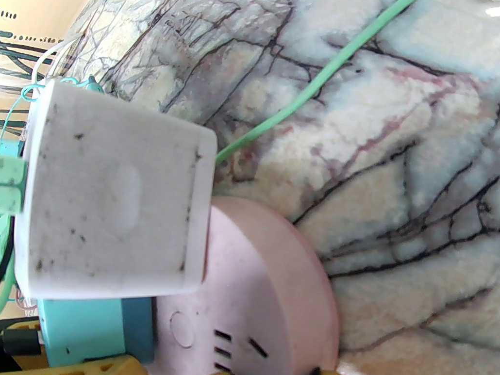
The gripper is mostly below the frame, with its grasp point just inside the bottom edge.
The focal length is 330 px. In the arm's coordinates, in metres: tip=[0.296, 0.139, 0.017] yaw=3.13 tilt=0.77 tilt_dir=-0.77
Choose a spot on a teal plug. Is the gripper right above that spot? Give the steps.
Teal plug: at (85, 331)
Spot straight below the gripper: (285, 361)
Offset right in the picture ≈ -0.058 m
Offset up in the picture ≈ 0.003 m
Picture right, in the arm's axes = (cos(yaw), sin(yaw)) = (cos(3.13), sin(3.13)) = (-1.000, 0.012)
Picture up, in the arm's axes = (-sin(yaw), cos(yaw)) = (-0.012, -1.000)
Move = offset right × picture right + offset up × picture up = -0.058 × (-1.000, 0.012) + 0.003 × (-0.012, -1.000) = (0.058, -0.004) m
New position = tip + move = (0.296, 0.139) + (0.058, -0.004) = (0.354, 0.135) m
Length of the move = √(0.058² + (-0.004)²) = 0.058 m
Lined up (within 0.02 m)? 0.058 ≥ 0.02, so no
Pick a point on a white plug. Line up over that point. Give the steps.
White plug: at (114, 204)
Spot straight below the gripper: (285, 361)
Offset right in the picture ≈ -0.027 m
Offset up in the picture ≈ 0.048 m
Picture right, in the arm's axes = (cos(yaw), sin(yaw)) = (cos(3.13), sin(3.13)) = (-1.000, 0.012)
Picture up, in the arm's axes = (-sin(yaw), cos(yaw)) = (-0.012, -1.000)
Move = offset right × picture right + offset up × picture up = -0.027 × (-1.000, 0.012) + 0.048 × (-0.012, -1.000) = (0.026, -0.048) m
New position = tip + move = (0.296, 0.139) + (0.026, -0.048) = (0.322, 0.091) m
Length of the move = √(0.026² + (-0.048)²) = 0.055 m
Lined up before the move (within 0.02 m)? 0.055 ≥ 0.02, so no
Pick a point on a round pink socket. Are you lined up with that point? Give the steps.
Round pink socket: at (275, 287)
Spot straight below the gripper: (285, 361)
Offset right in the picture ≈ 0.001 m
Offset up in the picture ≈ 0.025 m
Picture right, in the arm's axes = (cos(yaw), sin(yaw)) = (cos(3.13), sin(3.13)) = (-1.000, 0.012)
Picture up, in the arm's axes = (-sin(yaw), cos(yaw)) = (-0.012, -1.000)
Move = offset right × picture right + offset up × picture up = 0.001 × (-1.000, 0.012) + 0.025 × (-0.012, -1.000) = (-0.001, -0.025) m
New position = tip + move = (0.296, 0.139) + (-0.001, -0.025) = (0.295, 0.114) m
Length of the move = √((-0.001)² + (-0.025)²) = 0.025 m
Lined up (within 0.02 m)? 0.025 ≥ 0.02, so no
